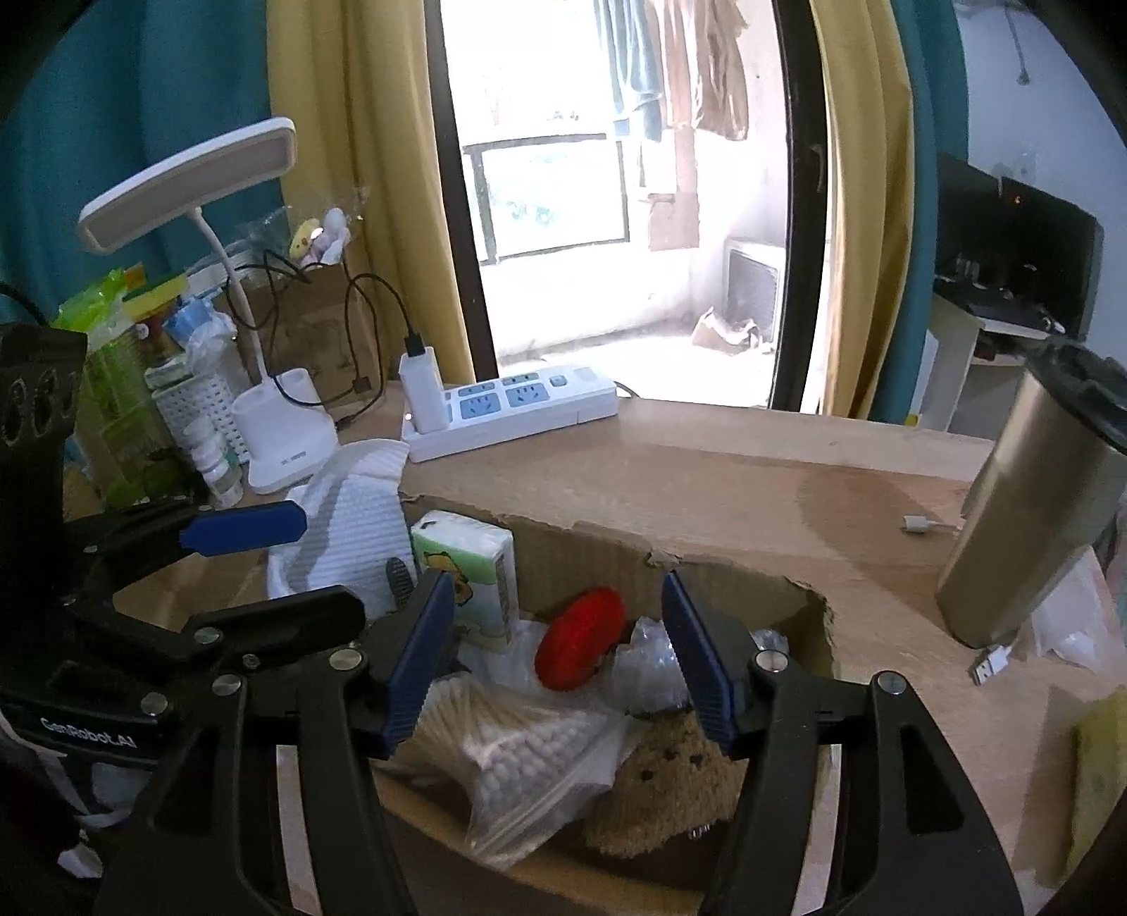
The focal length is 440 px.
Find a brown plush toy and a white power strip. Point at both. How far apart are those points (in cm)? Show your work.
Brown plush toy: pixel (670, 783), depth: about 11.7 cm
White power strip: pixel (515, 409), depth: about 35.7 cm
Offset in the image plane: about 17.1 cm
Depth offset = 35.7 - 11.7 = 24.0 cm
Straight-line distance = sqrt(offset in the image plane^2 + depth offset^2) = sqrt(17.1^2 + 24.0^2) = 29.5 cm
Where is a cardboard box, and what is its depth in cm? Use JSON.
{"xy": [638, 547], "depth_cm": 17.1}
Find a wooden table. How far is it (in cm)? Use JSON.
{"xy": [740, 473], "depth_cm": 30.0}
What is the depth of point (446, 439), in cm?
35.0
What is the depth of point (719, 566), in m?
0.157
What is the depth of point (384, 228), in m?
0.443
